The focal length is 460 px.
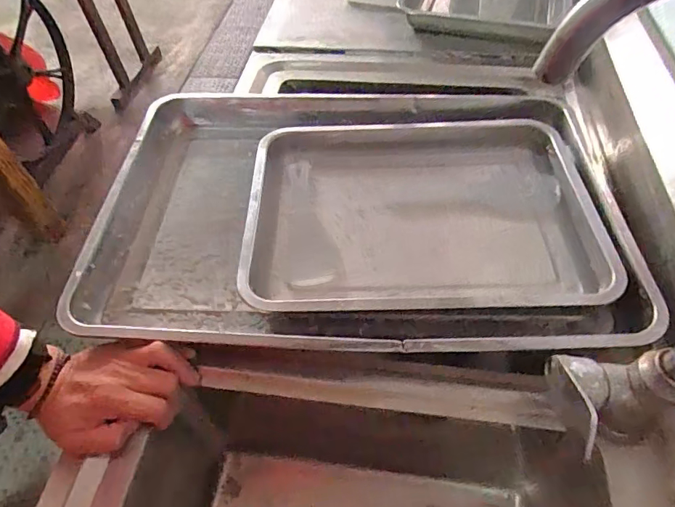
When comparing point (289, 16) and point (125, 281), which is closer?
point (125, 281)

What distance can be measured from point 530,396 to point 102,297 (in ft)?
1.469

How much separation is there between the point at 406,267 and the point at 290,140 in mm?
254

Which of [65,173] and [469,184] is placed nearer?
[469,184]

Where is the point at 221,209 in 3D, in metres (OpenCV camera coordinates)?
(-0.148, -0.056, 0.586)

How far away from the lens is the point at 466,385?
17.79 inches

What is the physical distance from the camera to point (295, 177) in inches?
24.30

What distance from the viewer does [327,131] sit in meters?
0.630

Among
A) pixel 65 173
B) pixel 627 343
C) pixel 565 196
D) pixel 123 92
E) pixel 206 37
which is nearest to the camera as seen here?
pixel 627 343

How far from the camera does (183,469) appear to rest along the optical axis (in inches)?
24.79

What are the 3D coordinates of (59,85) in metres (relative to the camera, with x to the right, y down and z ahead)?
(-1.150, -0.694, 1.893)

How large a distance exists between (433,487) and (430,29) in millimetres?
734

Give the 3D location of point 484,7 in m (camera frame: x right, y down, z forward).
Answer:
(0.381, -0.637, 1.187)

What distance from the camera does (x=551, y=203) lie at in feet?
1.855

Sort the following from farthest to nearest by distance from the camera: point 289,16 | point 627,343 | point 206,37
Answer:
point 206,37 → point 289,16 → point 627,343

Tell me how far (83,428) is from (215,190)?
1.053 ft

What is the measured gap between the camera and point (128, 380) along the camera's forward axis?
0.419 m

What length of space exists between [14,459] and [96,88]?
1.703 m

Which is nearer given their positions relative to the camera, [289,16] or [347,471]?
[347,471]

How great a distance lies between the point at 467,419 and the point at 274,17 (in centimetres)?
81.8

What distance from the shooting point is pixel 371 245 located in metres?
0.532

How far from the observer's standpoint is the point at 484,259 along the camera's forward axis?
524mm

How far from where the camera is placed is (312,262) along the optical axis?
1.632ft
